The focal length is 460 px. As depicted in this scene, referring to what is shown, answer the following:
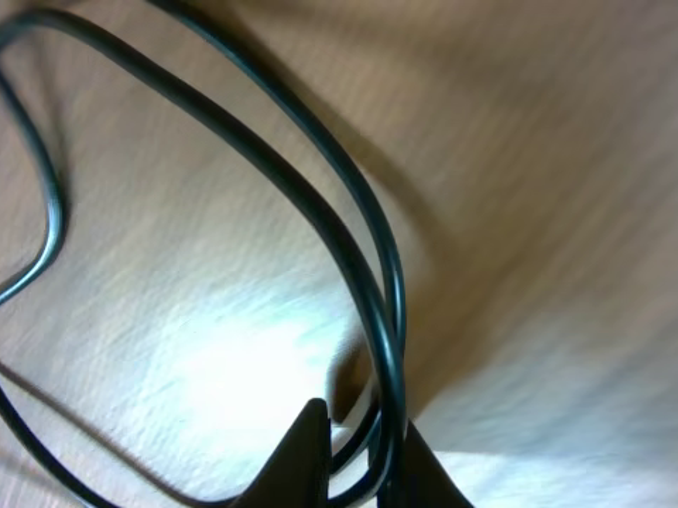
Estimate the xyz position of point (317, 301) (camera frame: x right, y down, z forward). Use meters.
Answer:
(-0.004, 0.010, 0.094)

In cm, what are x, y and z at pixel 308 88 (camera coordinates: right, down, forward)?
(-0.5, -3.0, 8.1)

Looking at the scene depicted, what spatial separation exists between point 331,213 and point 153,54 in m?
0.047

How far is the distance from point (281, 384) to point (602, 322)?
6.7cm

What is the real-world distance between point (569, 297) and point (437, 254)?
2.4 centimetres

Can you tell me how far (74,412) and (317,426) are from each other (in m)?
0.089

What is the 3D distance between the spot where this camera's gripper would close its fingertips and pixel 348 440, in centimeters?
0.9

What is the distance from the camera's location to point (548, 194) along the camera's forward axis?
7.4 centimetres

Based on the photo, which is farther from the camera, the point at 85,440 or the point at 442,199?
the point at 85,440

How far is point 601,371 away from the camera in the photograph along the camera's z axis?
0.080 m

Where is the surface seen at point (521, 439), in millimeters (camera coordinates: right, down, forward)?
(36, 37, 89)

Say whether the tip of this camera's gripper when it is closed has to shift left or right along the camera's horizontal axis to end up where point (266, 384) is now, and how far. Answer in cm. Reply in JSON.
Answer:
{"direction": "left", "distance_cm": 2.0}

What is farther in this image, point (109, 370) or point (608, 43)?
point (109, 370)

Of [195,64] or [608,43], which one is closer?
[608,43]

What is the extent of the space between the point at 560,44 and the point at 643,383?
0.195 ft

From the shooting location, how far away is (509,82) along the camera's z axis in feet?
0.233

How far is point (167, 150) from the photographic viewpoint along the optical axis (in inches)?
3.73

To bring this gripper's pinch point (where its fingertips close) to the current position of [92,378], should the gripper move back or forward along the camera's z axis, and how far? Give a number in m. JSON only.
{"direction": "forward", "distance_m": 0.029}

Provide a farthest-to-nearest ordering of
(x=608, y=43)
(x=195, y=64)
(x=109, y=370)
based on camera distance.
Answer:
(x=109, y=370) > (x=195, y=64) > (x=608, y=43)

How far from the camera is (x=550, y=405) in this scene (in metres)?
0.085

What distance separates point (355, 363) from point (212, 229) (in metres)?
0.041

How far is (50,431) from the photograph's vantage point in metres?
0.137

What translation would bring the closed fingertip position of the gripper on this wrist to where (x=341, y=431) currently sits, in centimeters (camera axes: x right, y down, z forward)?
(-0.3, 0.5, 0.7)

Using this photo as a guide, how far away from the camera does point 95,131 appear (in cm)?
9.9

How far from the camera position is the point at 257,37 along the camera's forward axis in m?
0.082

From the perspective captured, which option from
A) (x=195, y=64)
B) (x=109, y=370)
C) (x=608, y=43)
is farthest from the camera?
(x=109, y=370)

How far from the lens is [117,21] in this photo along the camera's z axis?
0.089m
